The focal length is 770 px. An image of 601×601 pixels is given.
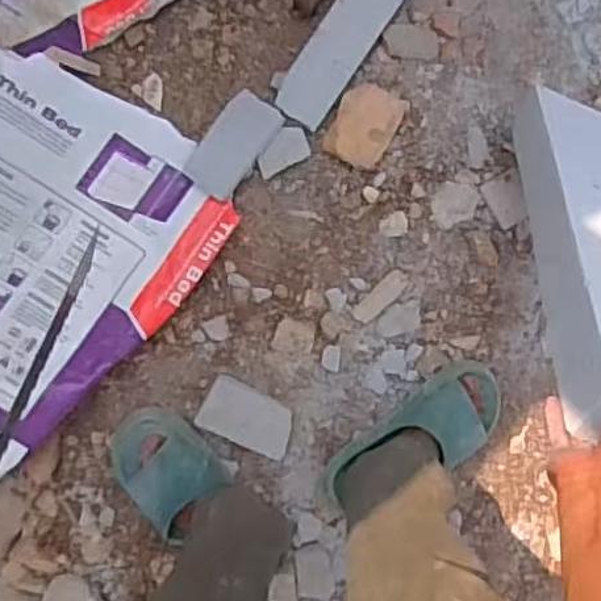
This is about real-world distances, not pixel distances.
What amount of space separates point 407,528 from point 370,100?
539 millimetres

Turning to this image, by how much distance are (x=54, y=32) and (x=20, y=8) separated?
52 mm

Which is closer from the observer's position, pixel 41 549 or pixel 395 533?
pixel 395 533

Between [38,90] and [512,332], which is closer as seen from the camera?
[38,90]

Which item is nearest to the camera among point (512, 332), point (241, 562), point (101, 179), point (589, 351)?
point (589, 351)

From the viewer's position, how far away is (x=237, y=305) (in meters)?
1.112

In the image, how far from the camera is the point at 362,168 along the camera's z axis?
3.493 ft

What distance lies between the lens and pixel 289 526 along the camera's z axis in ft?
3.853

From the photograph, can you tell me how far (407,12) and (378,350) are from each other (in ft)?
1.578

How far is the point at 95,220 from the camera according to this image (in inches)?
41.08

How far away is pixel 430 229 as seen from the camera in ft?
3.622

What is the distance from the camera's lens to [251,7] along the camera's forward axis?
1.026m

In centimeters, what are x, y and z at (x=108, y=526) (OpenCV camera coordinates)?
(-27.1, 32.0, 116.2)

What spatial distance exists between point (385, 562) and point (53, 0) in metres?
0.791

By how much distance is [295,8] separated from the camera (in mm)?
1027

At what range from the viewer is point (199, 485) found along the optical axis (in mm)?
1110

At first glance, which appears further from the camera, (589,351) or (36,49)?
(36,49)

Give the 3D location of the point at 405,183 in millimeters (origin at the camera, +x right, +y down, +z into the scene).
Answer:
(150, -167, 1086)

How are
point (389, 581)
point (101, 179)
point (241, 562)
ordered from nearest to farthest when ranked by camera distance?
point (389, 581) < point (241, 562) < point (101, 179)

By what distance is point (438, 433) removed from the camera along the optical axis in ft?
3.470

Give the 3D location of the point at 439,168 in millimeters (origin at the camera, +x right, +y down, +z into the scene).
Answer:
(200, -189, 1086)

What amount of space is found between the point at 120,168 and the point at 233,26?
244 millimetres

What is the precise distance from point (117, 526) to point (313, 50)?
2.388 ft
